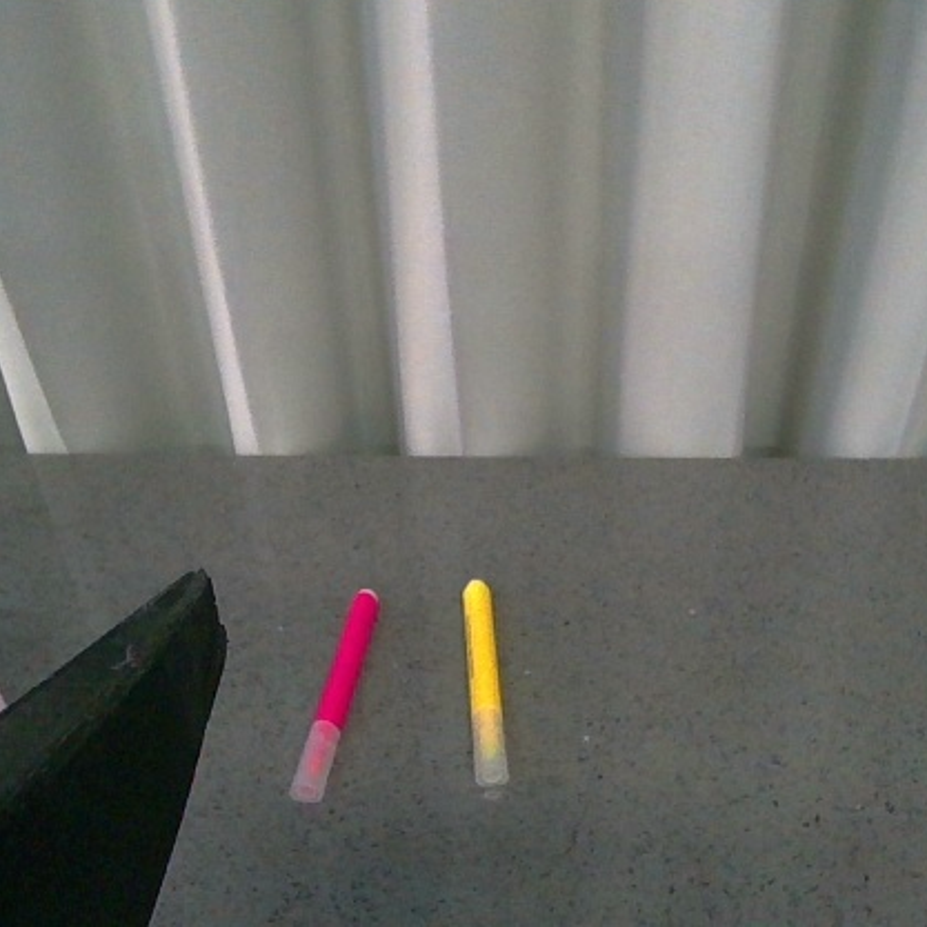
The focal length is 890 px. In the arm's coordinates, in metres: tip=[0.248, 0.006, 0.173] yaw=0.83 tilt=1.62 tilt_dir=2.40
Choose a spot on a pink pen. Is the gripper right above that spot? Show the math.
Pink pen: at (321, 748)
Where the gripper would land: below the picture
Offset right in the picture ≈ -0.102 m
Offset up in the picture ≈ 0.228 m
Picture right, in the arm's axes = (cos(yaw), sin(yaw)) = (cos(0.83), sin(0.83)) = (0.675, 0.738)
Picture up, in the arm's axes = (-sin(yaw), cos(yaw)) = (-0.738, 0.675)
Move = offset right × picture right + offset up × picture up = -0.102 × (0.675, 0.738) + 0.228 × (-0.738, 0.675) = (-0.237, 0.079) m
Target = tip + move = (0.248, 0.006) + (-0.237, 0.079) = (0.011, 0.085) m
Length of the move = √((-0.237)² + 0.079²) = 0.250 m
Lined up (within 0.02 m)? 0.250 ≥ 0.02, so no
